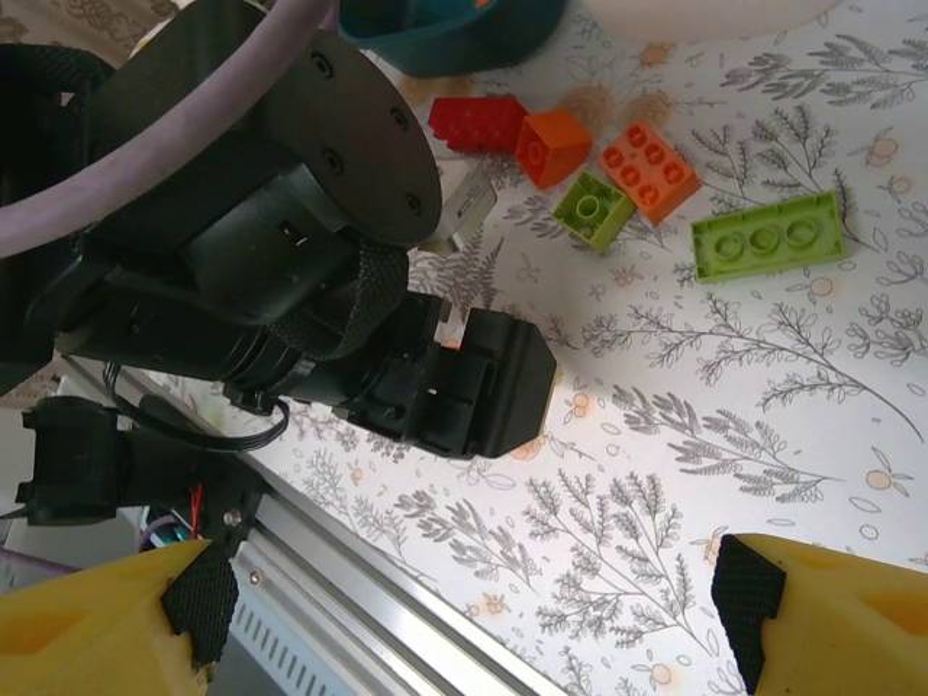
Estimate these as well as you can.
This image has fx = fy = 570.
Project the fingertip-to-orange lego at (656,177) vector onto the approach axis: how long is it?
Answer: around 24 centimetres
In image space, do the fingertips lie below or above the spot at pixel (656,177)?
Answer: below
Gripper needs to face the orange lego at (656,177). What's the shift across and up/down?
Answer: right by 10 centimetres / up by 3 centimetres
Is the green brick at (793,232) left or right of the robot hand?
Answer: right
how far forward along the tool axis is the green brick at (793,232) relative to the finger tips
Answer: around 19 centimetres
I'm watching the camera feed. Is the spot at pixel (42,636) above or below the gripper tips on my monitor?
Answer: below
